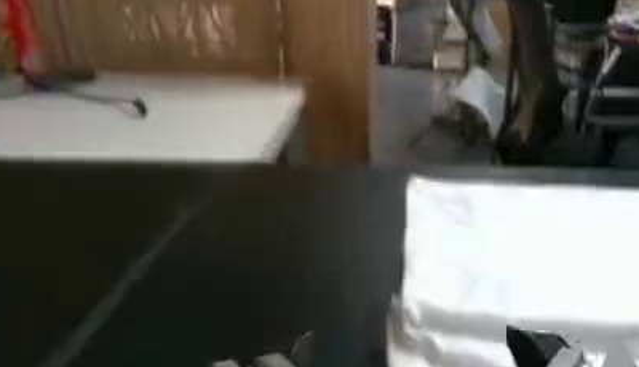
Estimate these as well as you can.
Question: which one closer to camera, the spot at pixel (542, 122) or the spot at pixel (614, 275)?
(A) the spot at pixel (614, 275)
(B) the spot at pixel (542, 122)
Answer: (A)

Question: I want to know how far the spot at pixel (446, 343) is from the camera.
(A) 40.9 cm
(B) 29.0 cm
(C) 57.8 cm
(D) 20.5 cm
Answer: (B)

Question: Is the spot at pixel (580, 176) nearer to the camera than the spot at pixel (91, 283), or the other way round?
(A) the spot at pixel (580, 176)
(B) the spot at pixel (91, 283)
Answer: (B)

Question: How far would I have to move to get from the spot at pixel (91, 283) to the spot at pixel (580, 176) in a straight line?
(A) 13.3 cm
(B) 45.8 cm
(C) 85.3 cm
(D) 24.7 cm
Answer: (B)

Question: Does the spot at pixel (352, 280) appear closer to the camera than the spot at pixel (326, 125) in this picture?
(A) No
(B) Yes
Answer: (B)

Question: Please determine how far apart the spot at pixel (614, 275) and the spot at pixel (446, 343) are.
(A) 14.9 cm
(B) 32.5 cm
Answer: (A)

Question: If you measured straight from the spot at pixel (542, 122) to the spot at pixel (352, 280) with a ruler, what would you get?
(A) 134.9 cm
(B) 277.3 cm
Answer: (A)

